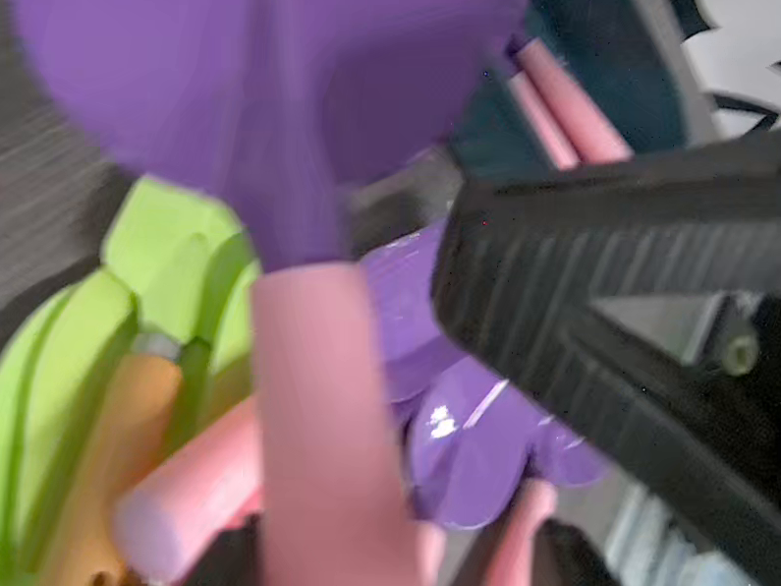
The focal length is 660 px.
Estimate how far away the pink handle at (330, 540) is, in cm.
8.2
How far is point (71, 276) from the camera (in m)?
0.23
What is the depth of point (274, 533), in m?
0.08
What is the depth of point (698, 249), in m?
0.07
